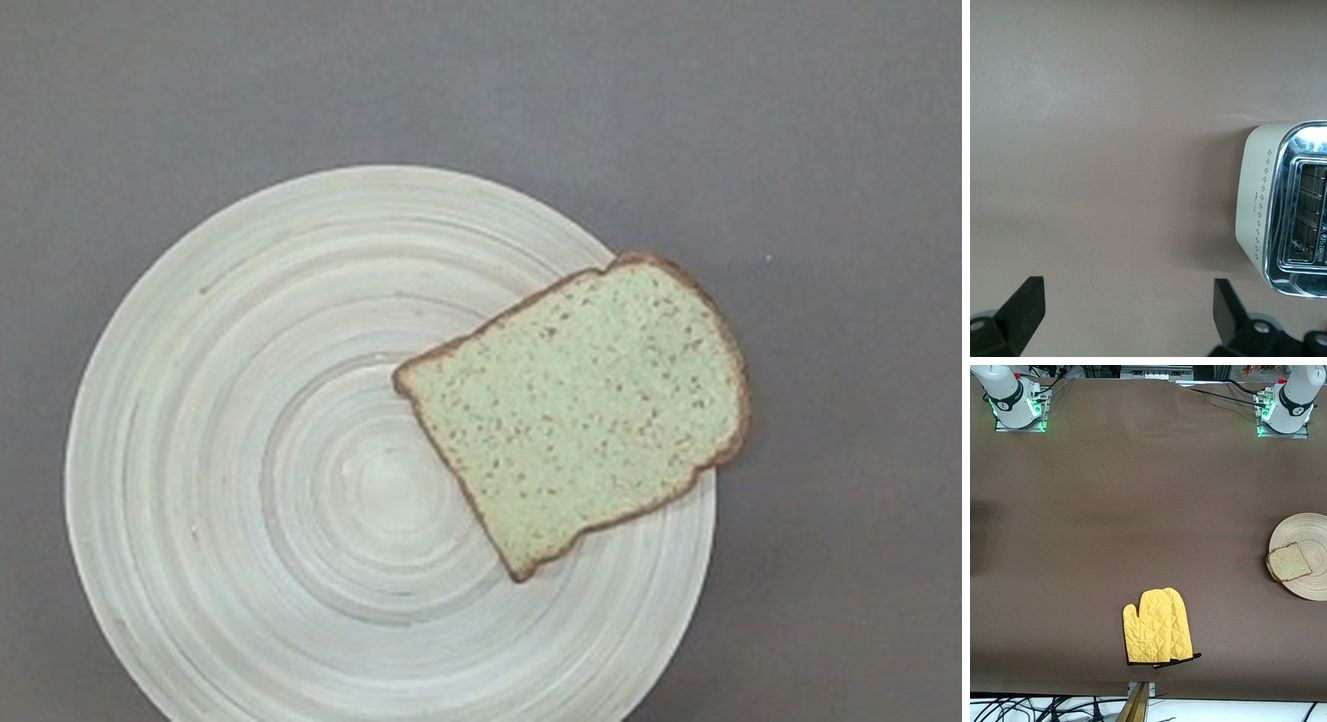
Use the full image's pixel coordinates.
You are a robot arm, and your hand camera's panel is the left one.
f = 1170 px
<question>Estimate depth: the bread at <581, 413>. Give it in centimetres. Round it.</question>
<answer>52</answer>
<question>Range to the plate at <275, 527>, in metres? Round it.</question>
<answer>0.56</answer>
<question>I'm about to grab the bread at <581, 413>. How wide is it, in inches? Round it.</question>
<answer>6</answer>
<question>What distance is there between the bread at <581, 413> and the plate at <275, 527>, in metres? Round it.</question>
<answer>0.16</answer>
